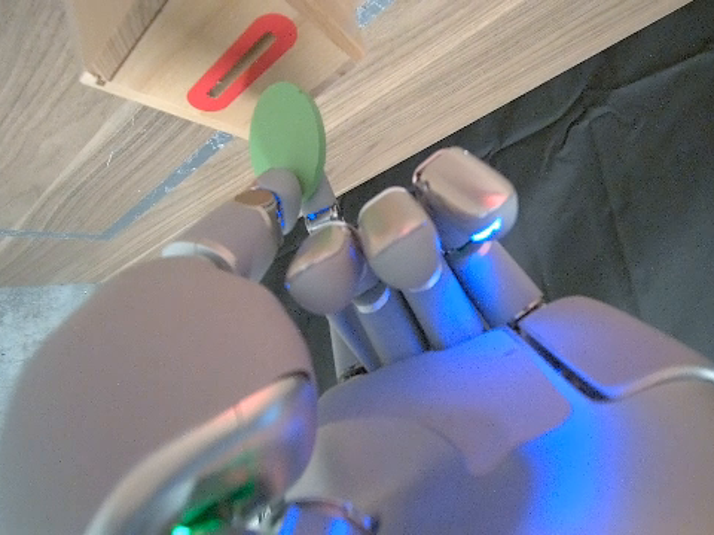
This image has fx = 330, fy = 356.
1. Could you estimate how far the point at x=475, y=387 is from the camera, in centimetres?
about 6.7 centimetres
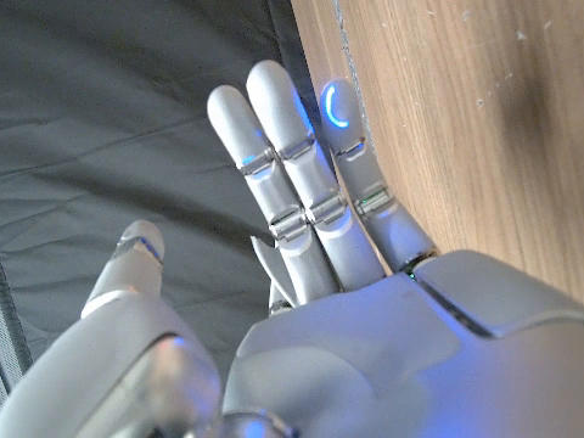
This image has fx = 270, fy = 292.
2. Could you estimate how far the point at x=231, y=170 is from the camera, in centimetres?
about 64.4 centimetres
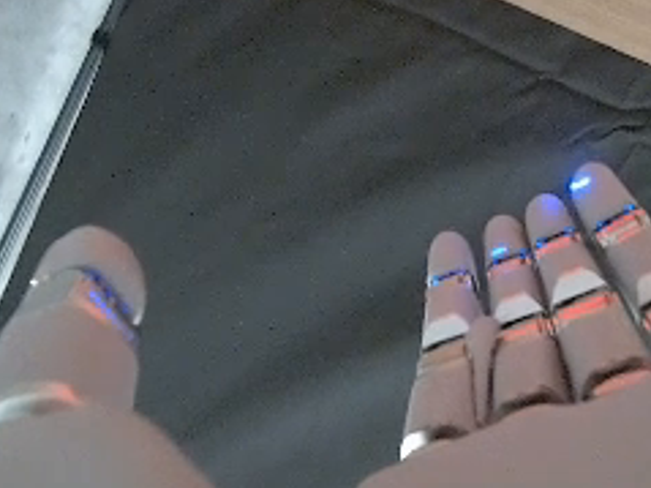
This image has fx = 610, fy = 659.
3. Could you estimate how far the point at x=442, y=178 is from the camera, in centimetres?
about 63.3 centimetres
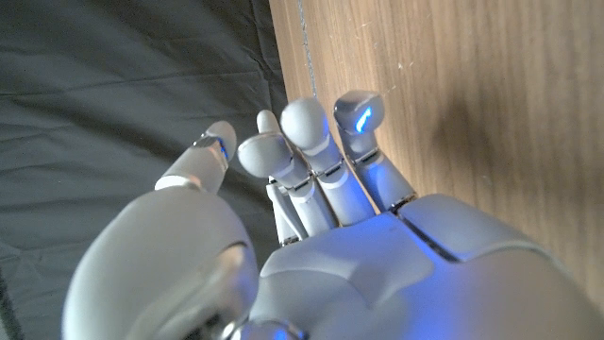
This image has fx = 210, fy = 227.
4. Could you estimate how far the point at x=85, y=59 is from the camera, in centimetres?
about 54.6 centimetres
